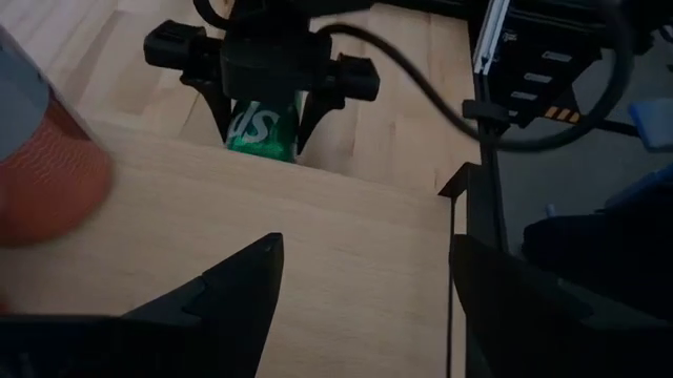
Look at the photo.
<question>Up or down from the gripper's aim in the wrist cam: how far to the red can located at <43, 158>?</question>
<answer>Up: 2.4 cm</answer>
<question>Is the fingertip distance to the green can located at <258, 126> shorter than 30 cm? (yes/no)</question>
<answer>Yes</answer>
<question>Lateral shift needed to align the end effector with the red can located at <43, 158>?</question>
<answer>Left: 12.0 cm</answer>
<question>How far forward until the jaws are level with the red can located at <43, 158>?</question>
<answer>Roughly 2.5 cm</answer>
